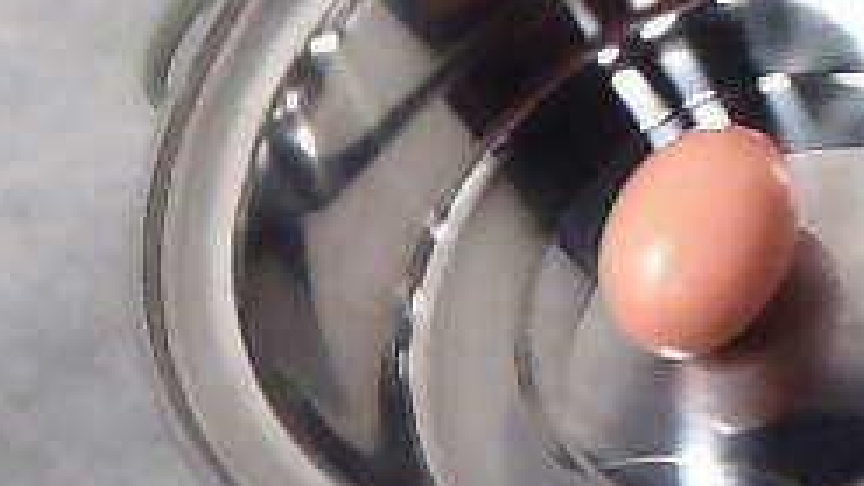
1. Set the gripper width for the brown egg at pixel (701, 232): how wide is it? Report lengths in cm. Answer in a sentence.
Edge to edge, the brown egg at pixel (701, 232) spans 4.4cm.
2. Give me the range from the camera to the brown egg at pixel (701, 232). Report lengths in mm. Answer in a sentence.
The brown egg at pixel (701, 232) lies at roughly 355mm from the camera.
